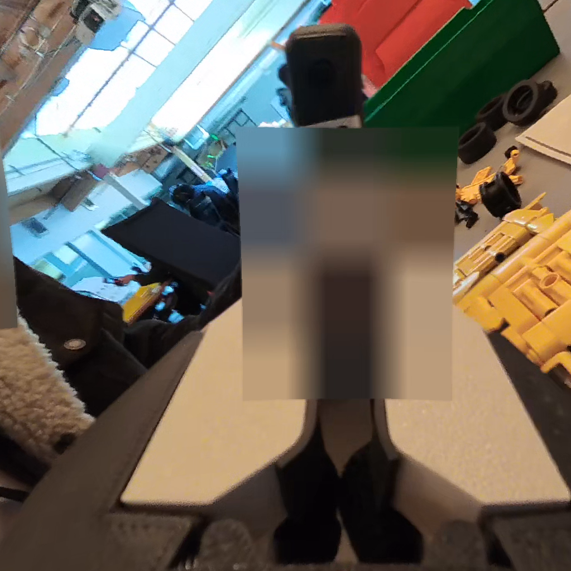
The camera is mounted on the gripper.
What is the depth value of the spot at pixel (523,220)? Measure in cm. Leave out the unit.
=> 23.7
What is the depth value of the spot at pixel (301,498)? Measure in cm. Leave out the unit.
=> 7.6
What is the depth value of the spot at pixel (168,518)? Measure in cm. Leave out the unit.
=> 6.5
